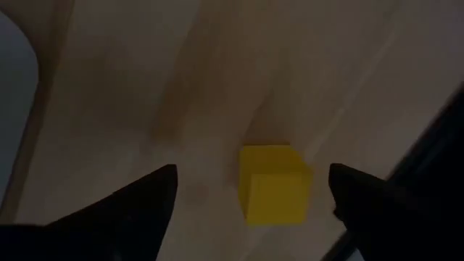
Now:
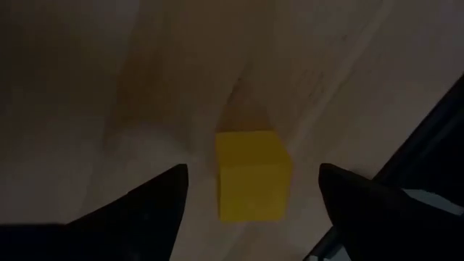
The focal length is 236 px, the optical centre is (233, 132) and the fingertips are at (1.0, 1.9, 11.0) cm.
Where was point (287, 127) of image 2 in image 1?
[303, 141]
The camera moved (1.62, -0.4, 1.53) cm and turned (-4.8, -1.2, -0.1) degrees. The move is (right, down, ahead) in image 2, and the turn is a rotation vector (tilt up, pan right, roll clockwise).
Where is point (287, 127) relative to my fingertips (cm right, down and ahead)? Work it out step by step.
In image 1: (303, 141)
Lens distortion: small
Without the rotation = (303, 141) rotated by (4.8, 1.2, 0.1) degrees = (308, 121)
Shift in x = 308 - 287 = 21 px
Pixels from centre = 308 - 233 = 75 px
Depth = (focal length * move right - pixels from centre * move ahead) / shift = (236 * 1.62 - 75 * 1.53) / 21 = (382.32 - 114.75) / 21 = 267.57 / 21 = 12.7 cm
Right of the camera = (x - centre x) * depth / focal length = (287 - 233) * 12.7 / 236 = 2.9 cm
Down from the camera = (y - centre y) * depth / focal length = (127 - 132) * 12.7 / 236 = -0.3 cm
Offset = (right, down, depth) - fingertips = (2.9, -0.3, 12.7) - (1.0, 1.9, 11.0) = (1.9, -2.2, 1.7) cm
Would the fingertips close on that exact spot? no
